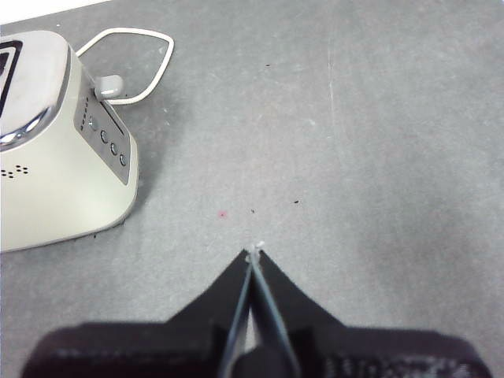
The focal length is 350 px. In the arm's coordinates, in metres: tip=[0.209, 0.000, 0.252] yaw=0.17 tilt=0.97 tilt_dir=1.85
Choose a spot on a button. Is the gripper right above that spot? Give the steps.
Button: at (109, 86)
Going straight down, the gripper lands at: (294, 360)
Offset right in the picture ≈ -0.166 m
Offset up in the picture ≈ 0.231 m
Picture right, in the arm's axes = (cos(yaw), sin(yaw)) = (cos(0.17), sin(0.17)) = (0.986, 0.169)
Picture up, in the arm's axes = (-sin(yaw), cos(yaw)) = (-0.169, 0.986)
Move = offset right × picture right + offset up × picture up = -0.166 × (0.986, 0.169) + 0.231 × (-0.169, 0.986) = (-0.203, 0.200) m
Target = tip + move = (0.209, 0.000) + (-0.203, 0.200) = (0.006, 0.200) m
Length of the move = √((-0.203)² + 0.200²) = 0.285 m
Lined up (within 0.02 m)? 0.285 ≥ 0.02, so no
